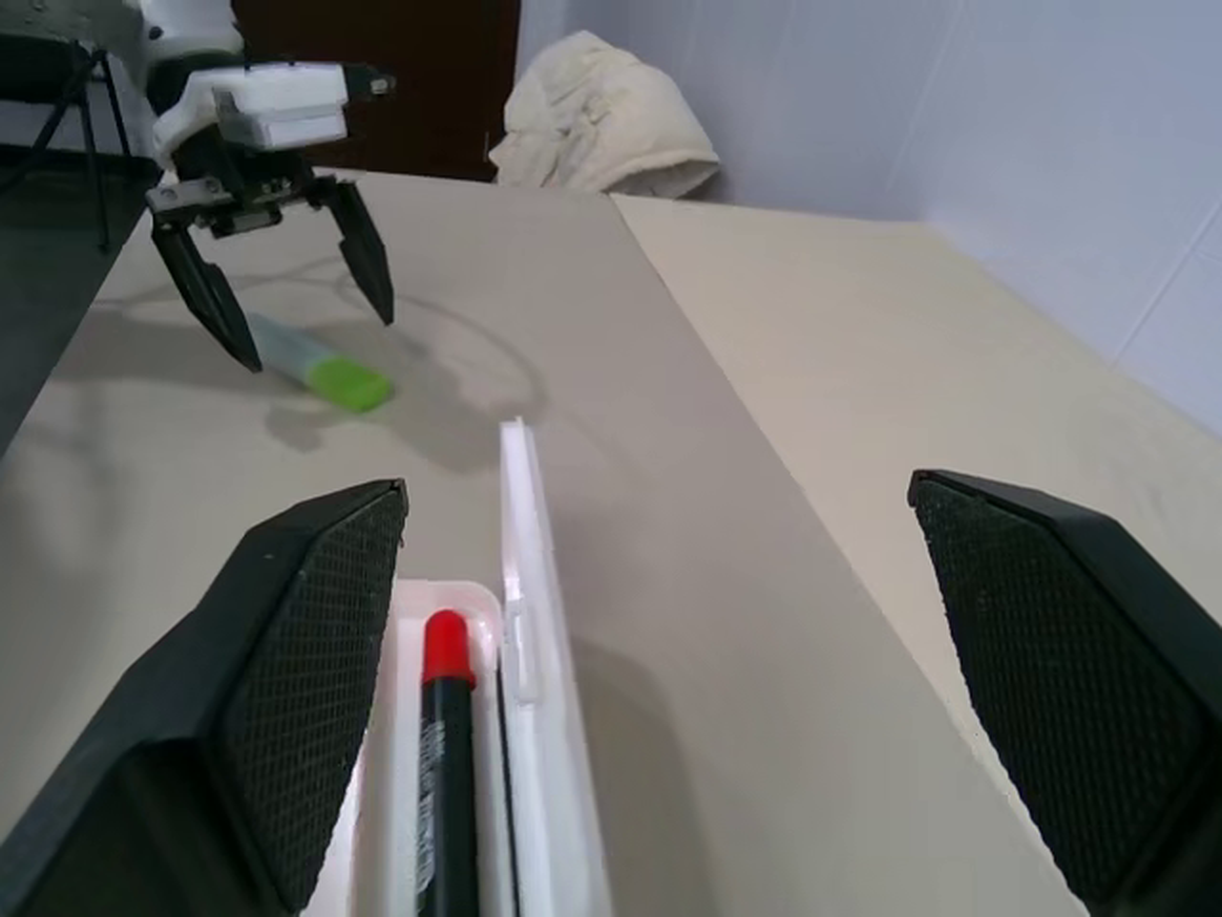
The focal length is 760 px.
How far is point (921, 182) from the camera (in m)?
0.81
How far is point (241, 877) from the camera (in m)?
0.06
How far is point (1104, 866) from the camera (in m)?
0.06
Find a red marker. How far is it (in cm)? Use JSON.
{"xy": [447, 860], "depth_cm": 22.1}
